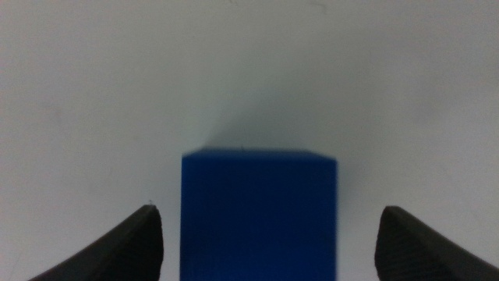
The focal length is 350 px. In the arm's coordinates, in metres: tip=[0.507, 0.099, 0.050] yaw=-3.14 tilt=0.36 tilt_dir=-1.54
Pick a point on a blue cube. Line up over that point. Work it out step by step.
Blue cube: pixel (259, 215)
Spot straight below the gripper: (268, 230)
Offset right in the image ≈ -0.004 m
Offset up in the image ≈ 0.006 m
Image right, in the arm's axes = (cos(yaw), sin(yaw)) = (cos(-3.14), sin(-3.14)) = (-1.000, -0.002)
Image up, in the arm's axes = (-sin(yaw), cos(yaw)) = (0.002, -1.000)
Move = offset right · image right + offset up · image up = -0.004 · (-1.000, -0.002) + 0.006 · (0.002, -1.000) = (0.004, -0.006) m
New position = tip + move = (0.507, 0.099) + (0.004, -0.006) = (0.511, 0.093) m
Distance to move = √(0.004² + (-0.006)²) = 0.007 m
Already lined up (within 0.02 m)? 0.007 < 0.02, so yes
